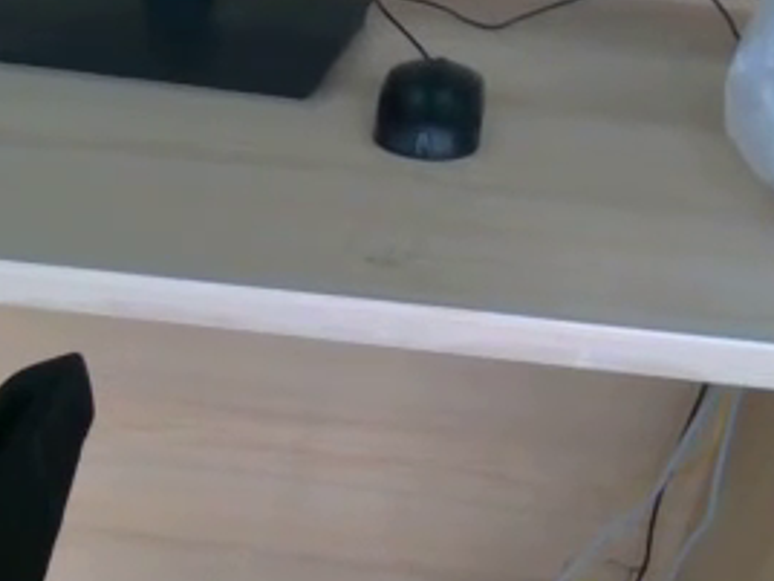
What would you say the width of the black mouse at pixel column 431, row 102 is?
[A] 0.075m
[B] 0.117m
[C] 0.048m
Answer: [C]
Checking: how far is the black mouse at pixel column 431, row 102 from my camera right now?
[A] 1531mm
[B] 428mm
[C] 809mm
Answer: [B]
